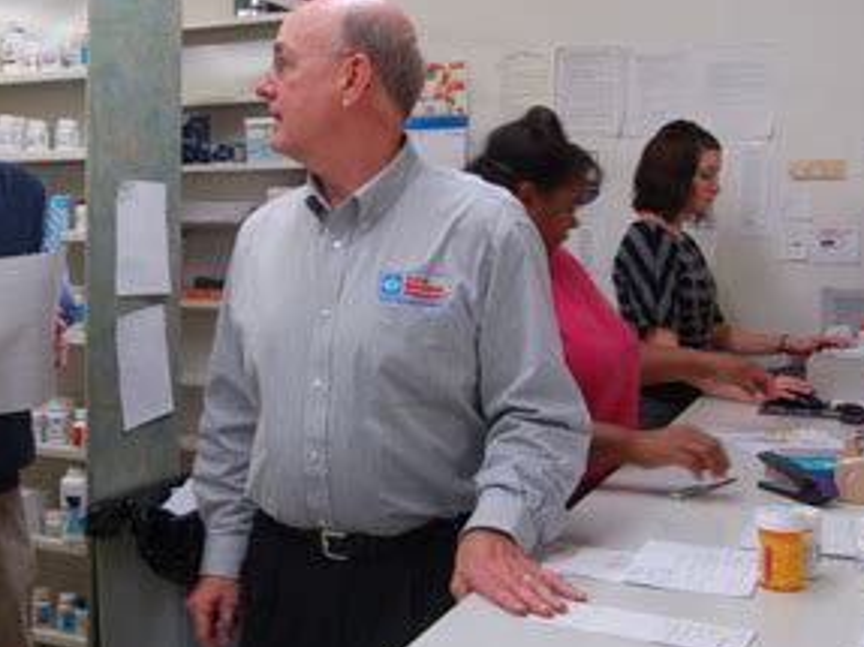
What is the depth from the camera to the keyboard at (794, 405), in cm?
291.8
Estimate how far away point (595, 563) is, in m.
1.60
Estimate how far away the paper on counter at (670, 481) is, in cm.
210.7
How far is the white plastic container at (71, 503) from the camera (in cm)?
278.5
